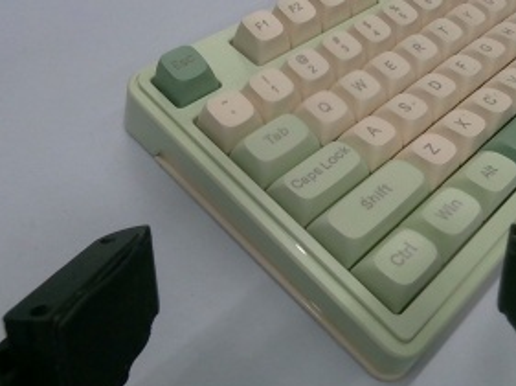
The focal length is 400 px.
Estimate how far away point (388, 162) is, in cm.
13.5
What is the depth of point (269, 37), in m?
0.157
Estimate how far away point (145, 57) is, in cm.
20.7
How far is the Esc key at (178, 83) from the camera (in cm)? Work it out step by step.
Actual size ≈ 1.9 cm
Endpoints: (166, 96), (202, 60)
Size in pixels = √((202 − 166)² + (96 − 60)²) = 51 px
Distance = focal length × actual size ÷ size in pixels = 400 × 1.9 ÷ 51 = 14.9 cm
